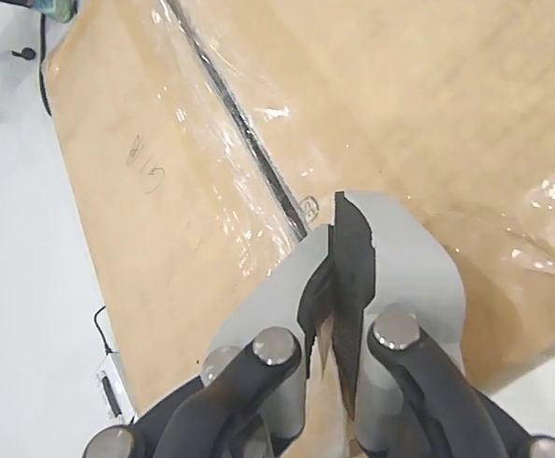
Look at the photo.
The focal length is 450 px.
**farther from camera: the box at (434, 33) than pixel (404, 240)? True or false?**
True

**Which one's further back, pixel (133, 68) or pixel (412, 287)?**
Pixel (133, 68)

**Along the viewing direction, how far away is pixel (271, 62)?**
16.9 cm

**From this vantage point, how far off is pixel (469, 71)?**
11.5 cm

